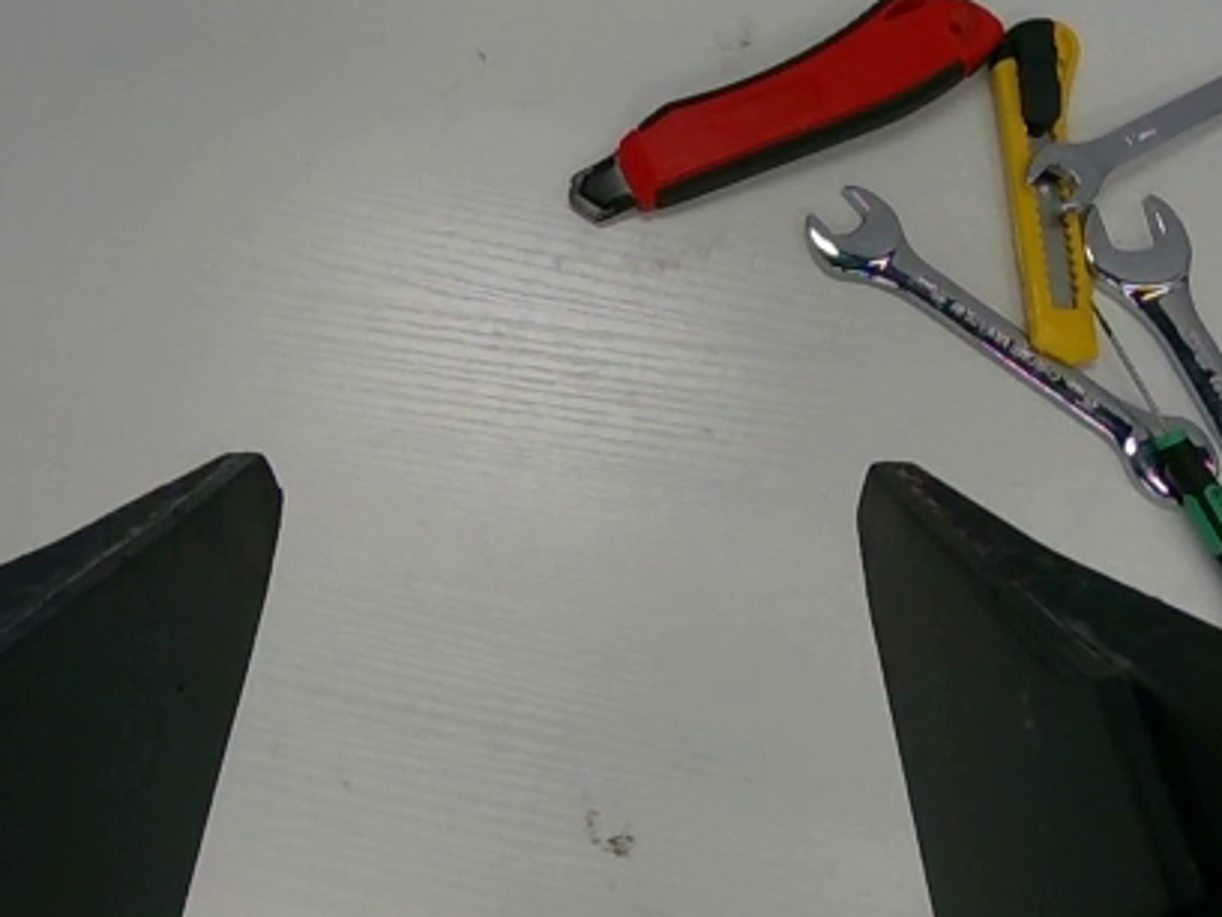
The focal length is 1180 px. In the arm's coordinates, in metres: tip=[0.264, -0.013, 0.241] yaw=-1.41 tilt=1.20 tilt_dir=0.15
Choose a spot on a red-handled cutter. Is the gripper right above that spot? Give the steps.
Red-handled cutter: at (813, 94)
Where the gripper would land: (568, 632)
Gap right in the picture ≈ 0.080 m
Gap up in the picture ≈ 0.176 m
Picture right, in the arm's axes = (cos(yaw), sin(yaw)) = (cos(-1.41), sin(-1.41)) = (0.160, -0.987)
Picture up, in the arm's axes = (-sin(yaw), cos(yaw)) = (0.987, 0.160)
Move = gap right × picture right + gap up × picture up = 0.080 × (0.160, -0.987) + 0.176 × (0.987, 0.160) = (0.187, -0.051) m
New position = tip + move = (0.264, -0.013) + (0.187, -0.051) = (0.451, -0.064) m
Distance to move = √(0.187² + (-0.051)²) = 0.194 m
Lined up (within 0.02 m)? 0.194 ≥ 0.02, so no
